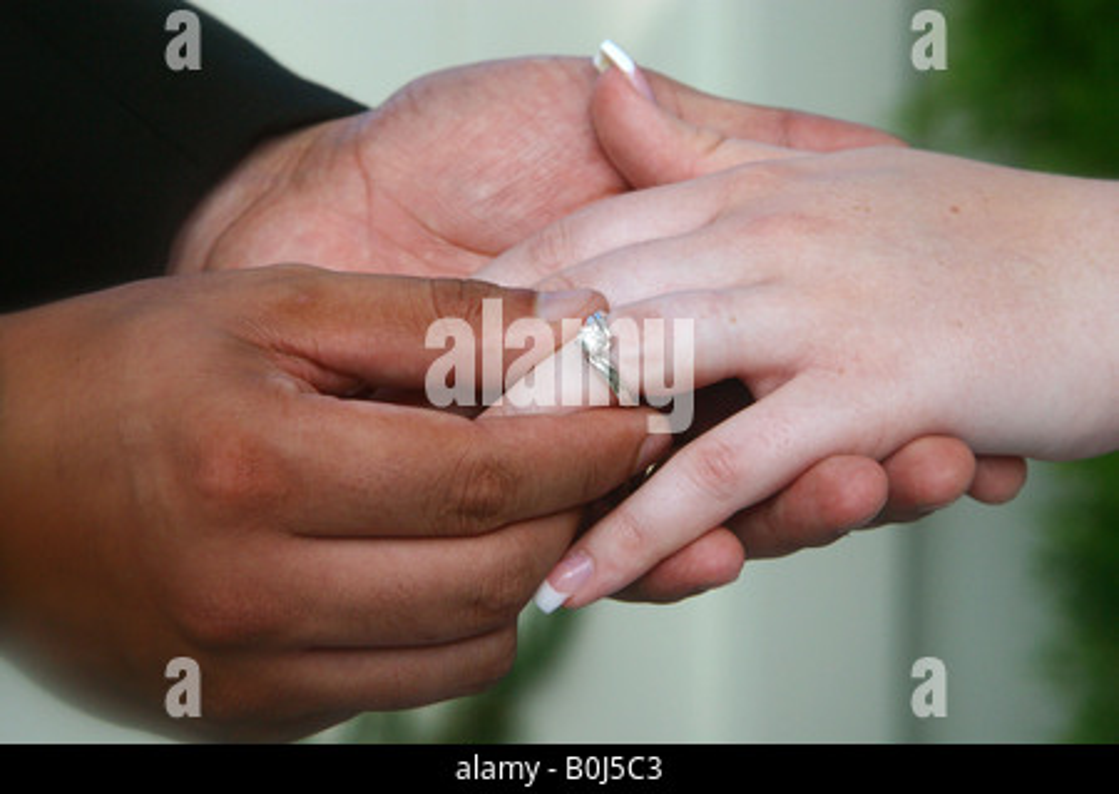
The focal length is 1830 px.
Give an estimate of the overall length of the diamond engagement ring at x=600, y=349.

1.9 cm

